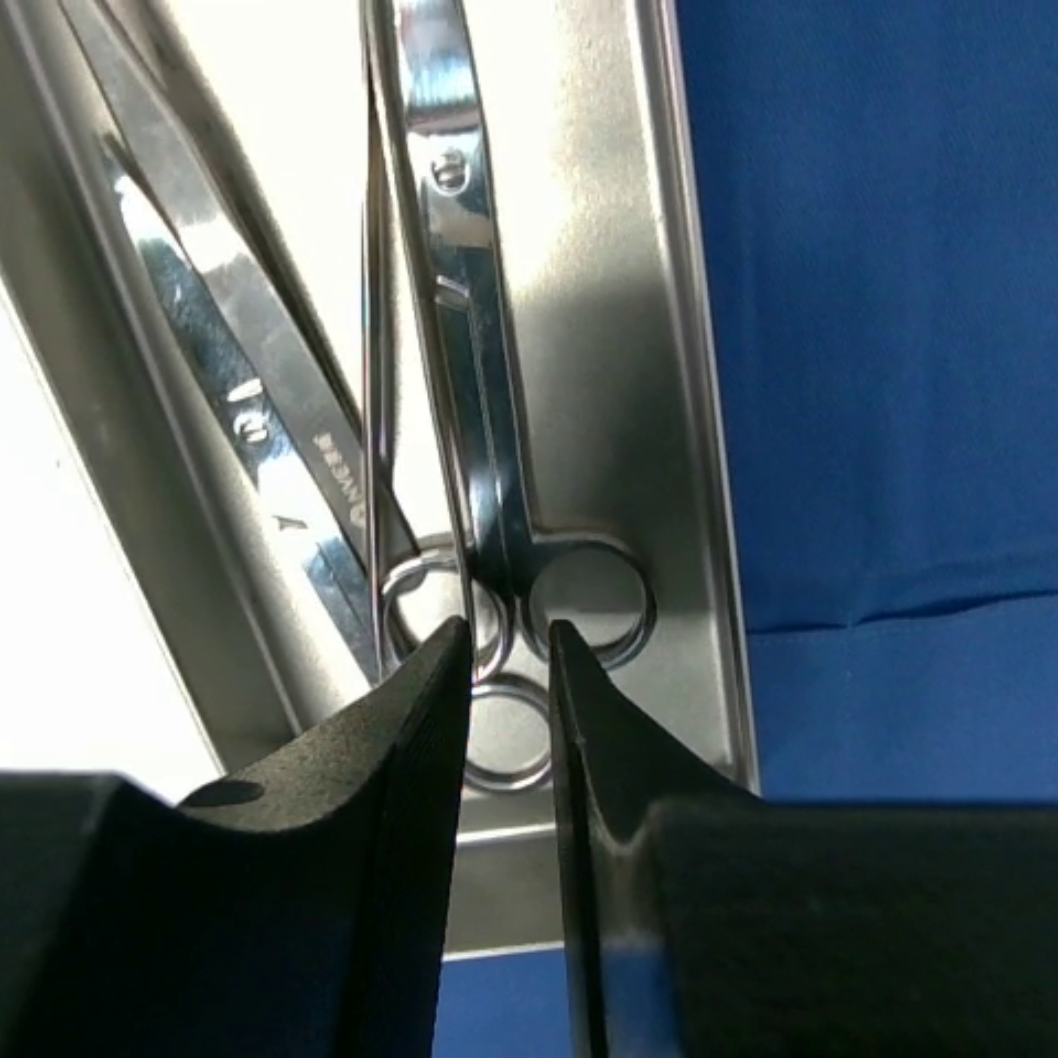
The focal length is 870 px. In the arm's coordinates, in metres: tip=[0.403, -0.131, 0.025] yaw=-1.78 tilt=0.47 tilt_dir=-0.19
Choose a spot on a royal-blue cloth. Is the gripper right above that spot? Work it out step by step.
Royal-blue cloth: pixel (977, 203)
Where the gripper would land: (510, 606)
Offset right in the image ≈ 0.070 m
Offset up in the image ≈ 0.071 m
Image right, in the arm's axes = (cos(yaw), sin(yaw)) = (cos(-1.78), sin(-1.78)) = (-0.208, -0.978)
Image up, in the arm's axes = (-sin(yaw), cos(yaw)) = (0.978, -0.208)
Move = offset right × image right + offset up × image up = 0.070 × (-0.208, -0.978) + 0.071 × (0.978, -0.208) = (0.055, -0.083) m
Target = tip + move = (0.403, -0.131) + (0.055, -0.083) = (0.458, -0.214) m
Length of the move = √(0.055² + (-0.083)²) = 0.100 m
Lined up (within 0.02 m)? 0.100 ≥ 0.02, so no
